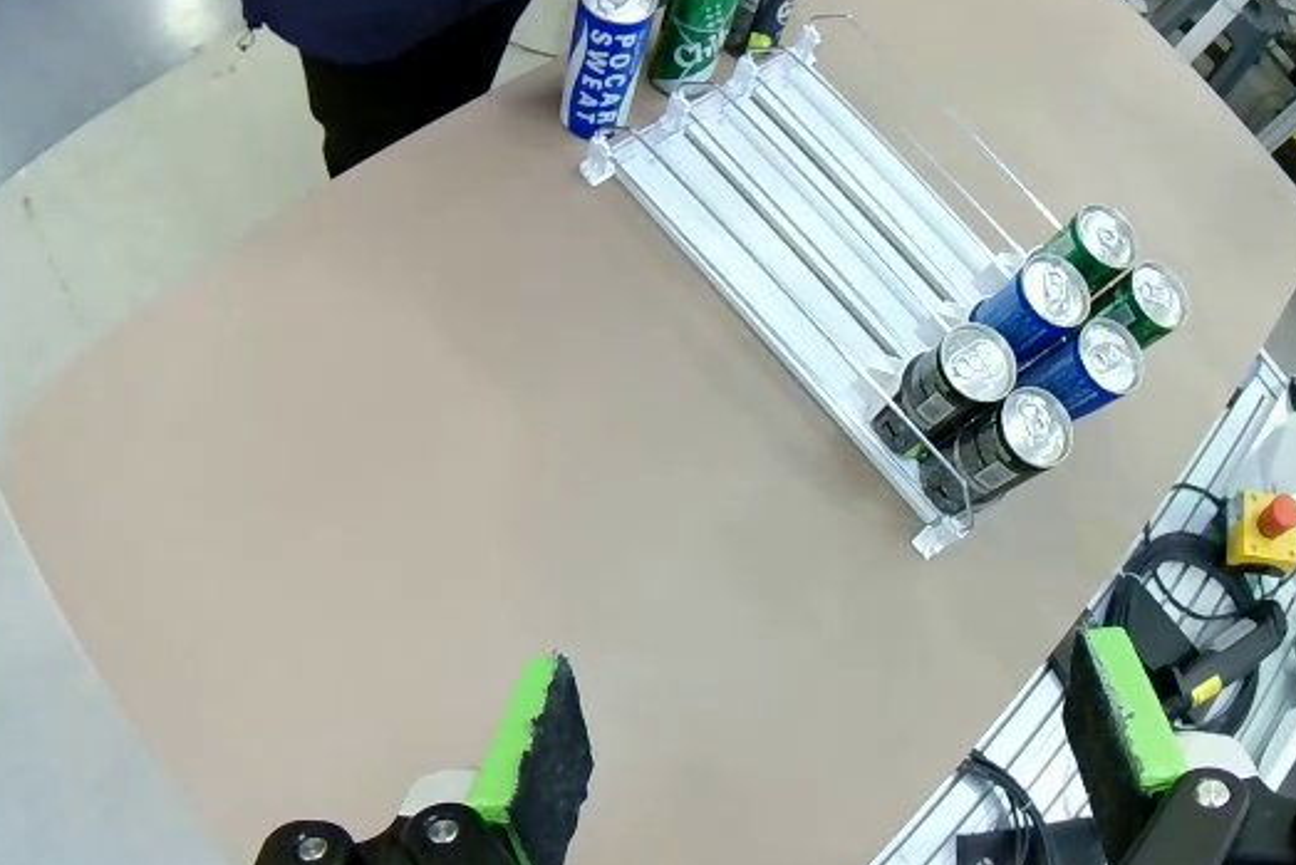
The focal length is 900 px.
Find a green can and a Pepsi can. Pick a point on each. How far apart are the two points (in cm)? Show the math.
Green can: pixel (1096, 241), depth ≈ 57.5 cm
Pepsi can: pixel (1096, 365), depth ≈ 53.9 cm
Gap across the image ≈ 8.8 cm
Depth gap = 57.5 - 53.9 = 3.6 cm
Straight-line distance = √(gap across the image² + depth gap²) = √(8.8² + 3.6²) = 9.5 cm
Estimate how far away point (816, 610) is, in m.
0.581
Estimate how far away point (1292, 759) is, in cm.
74.6
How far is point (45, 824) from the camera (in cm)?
98.2
